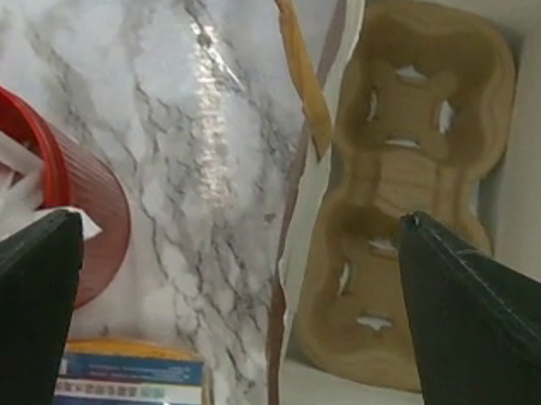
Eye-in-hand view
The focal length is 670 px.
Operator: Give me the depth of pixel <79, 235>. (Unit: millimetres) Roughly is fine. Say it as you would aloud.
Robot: one hundred fifty-two millimetres
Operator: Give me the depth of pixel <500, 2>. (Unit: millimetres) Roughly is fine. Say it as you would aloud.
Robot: three hundred fifty-five millimetres
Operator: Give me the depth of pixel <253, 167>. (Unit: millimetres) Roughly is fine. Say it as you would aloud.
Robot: four hundred twenty-one millimetres
